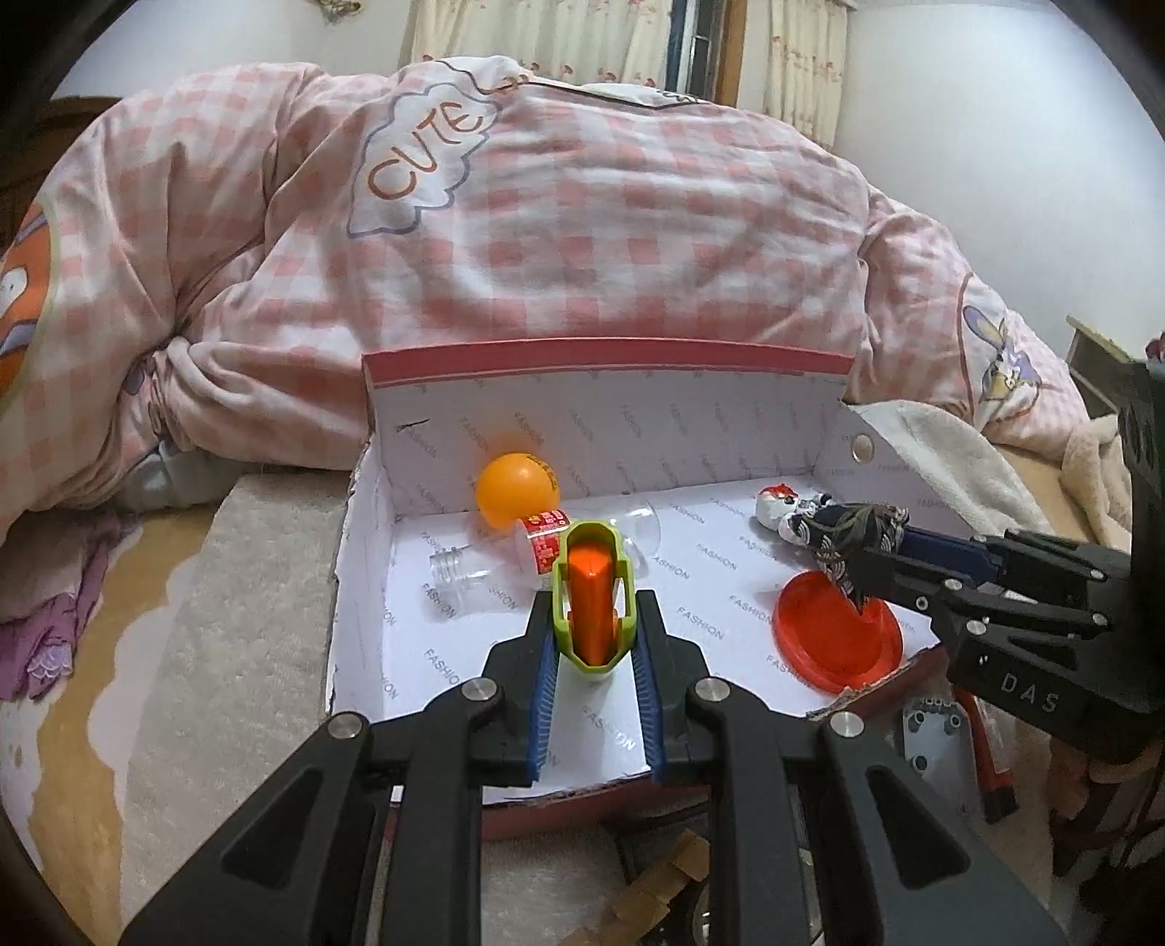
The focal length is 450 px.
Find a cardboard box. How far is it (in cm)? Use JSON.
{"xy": [685, 425], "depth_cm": 23.5}
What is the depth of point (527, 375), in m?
0.195
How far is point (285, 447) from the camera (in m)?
0.210
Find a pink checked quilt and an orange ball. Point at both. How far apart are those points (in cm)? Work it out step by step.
Pink checked quilt: pixel (503, 221), depth ≈ 20.6 cm
Orange ball: pixel (515, 487), depth ≈ 19.6 cm
Gap across the image ≈ 14.4 cm
Depth gap = 20.6 - 19.6 = 1.0 cm
Total distance = √(gap across the image² + depth gap²) = √(14.4² + 1.0²) = 14.4 cm
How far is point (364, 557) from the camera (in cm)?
15.5
